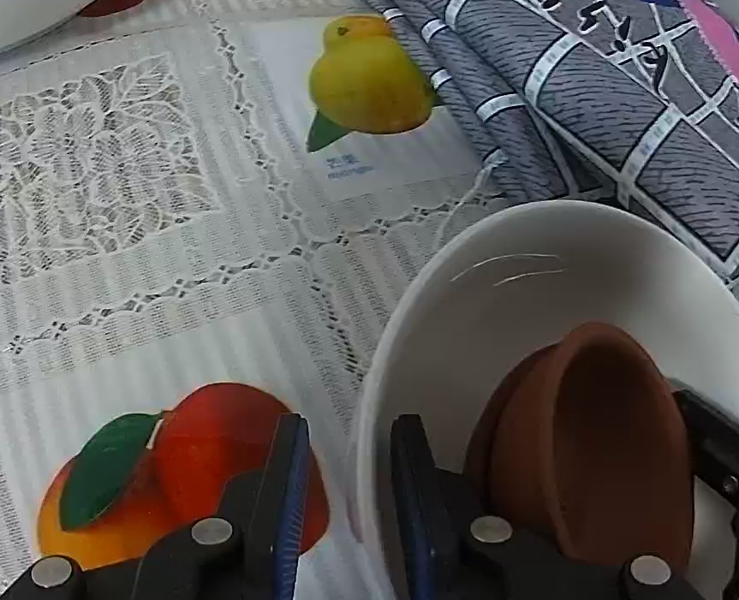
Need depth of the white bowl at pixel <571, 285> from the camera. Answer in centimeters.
13.4 centimeters
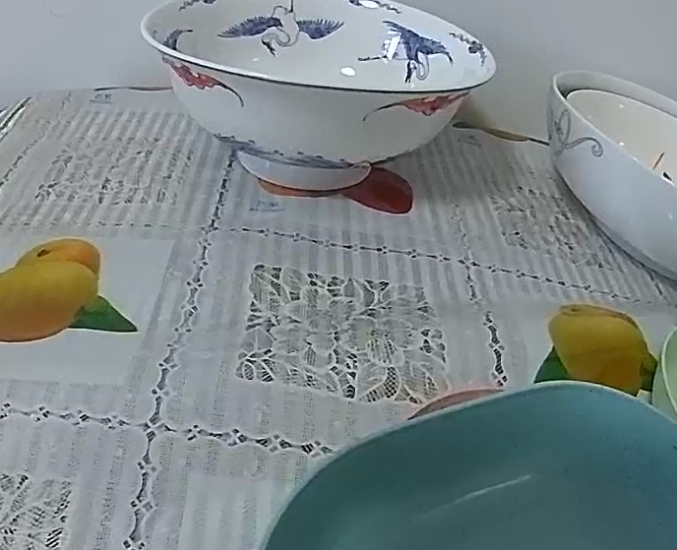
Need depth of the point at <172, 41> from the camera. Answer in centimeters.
31.5 centimeters
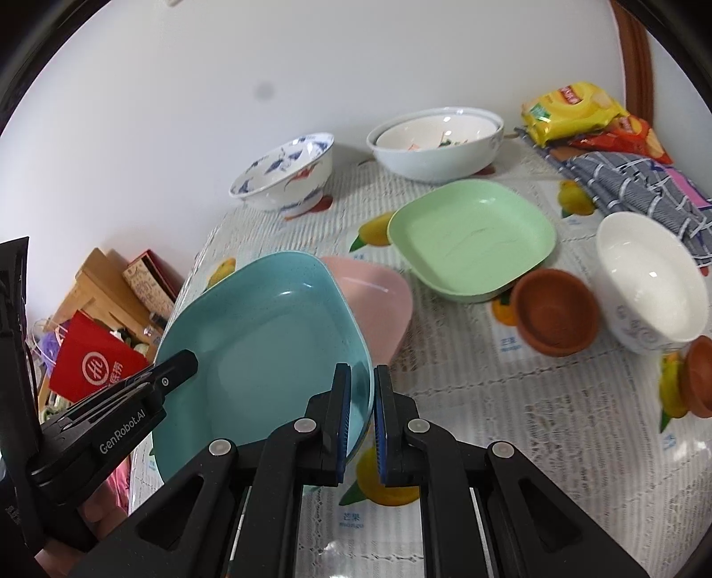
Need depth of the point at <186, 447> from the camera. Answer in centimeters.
13.4 centimeters
